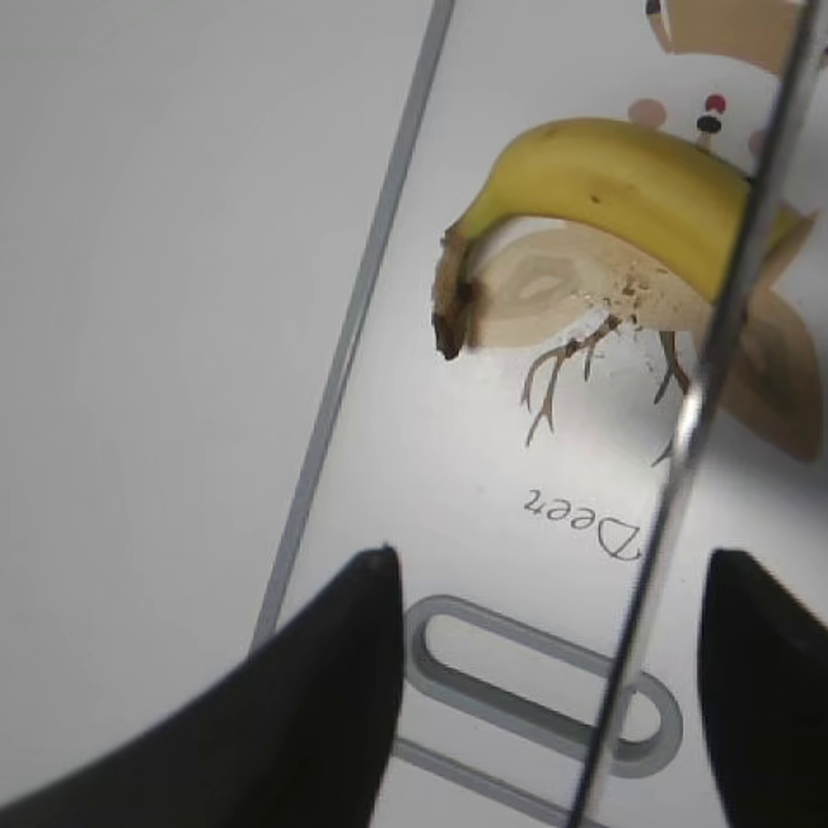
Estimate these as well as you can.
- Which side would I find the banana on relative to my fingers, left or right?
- Right
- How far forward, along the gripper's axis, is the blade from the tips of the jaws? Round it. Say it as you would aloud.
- Eighteen centimetres
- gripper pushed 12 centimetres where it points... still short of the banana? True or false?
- True
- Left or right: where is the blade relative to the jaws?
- Right
